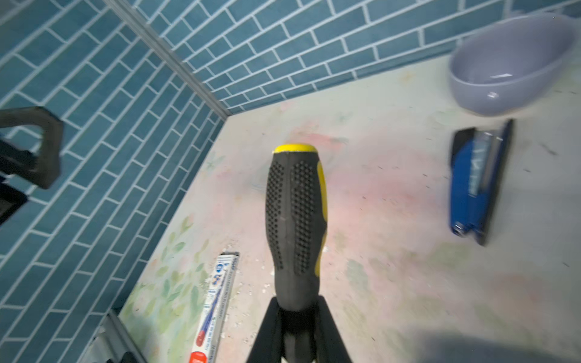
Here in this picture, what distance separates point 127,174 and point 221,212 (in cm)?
34.2

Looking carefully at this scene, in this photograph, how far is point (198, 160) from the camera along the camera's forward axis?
2.621 ft

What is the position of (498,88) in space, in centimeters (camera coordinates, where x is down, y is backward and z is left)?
(-11.4, -24.6, -24.6)

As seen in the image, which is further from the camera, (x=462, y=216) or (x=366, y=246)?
(x=366, y=246)

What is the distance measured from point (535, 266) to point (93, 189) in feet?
2.92

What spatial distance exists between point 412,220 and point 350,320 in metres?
0.16

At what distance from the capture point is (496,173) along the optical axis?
0.24 metres

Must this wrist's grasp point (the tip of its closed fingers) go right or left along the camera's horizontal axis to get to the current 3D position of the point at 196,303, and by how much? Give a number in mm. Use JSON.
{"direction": "left", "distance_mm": 209}

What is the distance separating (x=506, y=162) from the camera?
268mm

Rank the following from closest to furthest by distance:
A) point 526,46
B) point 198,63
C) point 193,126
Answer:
point 526,46, point 198,63, point 193,126

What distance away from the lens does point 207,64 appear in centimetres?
68.8

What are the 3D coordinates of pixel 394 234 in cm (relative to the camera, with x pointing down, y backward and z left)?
(6.2, -29.9, -14.6)

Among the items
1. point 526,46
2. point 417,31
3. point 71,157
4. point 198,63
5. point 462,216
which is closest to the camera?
point 462,216

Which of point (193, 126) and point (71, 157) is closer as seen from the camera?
point (71, 157)

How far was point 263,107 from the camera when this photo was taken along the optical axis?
2.330ft

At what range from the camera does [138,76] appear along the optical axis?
641 millimetres

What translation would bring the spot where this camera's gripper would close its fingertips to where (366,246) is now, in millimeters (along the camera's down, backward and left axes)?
(32, -216, -110)

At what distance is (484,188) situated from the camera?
0.790ft

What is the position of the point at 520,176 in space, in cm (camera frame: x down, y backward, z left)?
(-1.5, -25.4, -28.2)

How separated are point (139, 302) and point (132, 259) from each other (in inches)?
5.86

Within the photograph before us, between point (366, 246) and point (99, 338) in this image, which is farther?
point (99, 338)

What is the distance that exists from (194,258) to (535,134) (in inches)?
26.00

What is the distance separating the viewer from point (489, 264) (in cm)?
23.1

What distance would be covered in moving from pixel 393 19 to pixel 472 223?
1.317 ft

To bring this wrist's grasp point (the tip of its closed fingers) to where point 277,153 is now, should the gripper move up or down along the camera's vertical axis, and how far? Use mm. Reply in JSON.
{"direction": "up", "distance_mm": 62}

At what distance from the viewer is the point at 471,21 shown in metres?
0.37

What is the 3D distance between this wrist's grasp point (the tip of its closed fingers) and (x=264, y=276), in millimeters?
309
